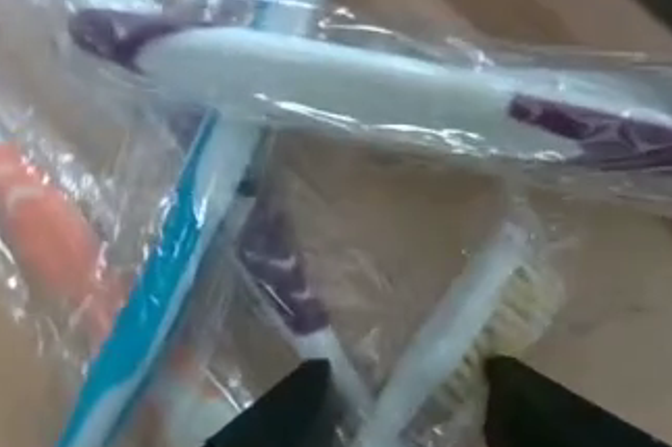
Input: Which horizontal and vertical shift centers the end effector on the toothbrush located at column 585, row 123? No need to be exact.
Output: Right 2 cm / up 4 cm.
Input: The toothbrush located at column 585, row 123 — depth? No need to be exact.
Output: Approximately 9 cm.
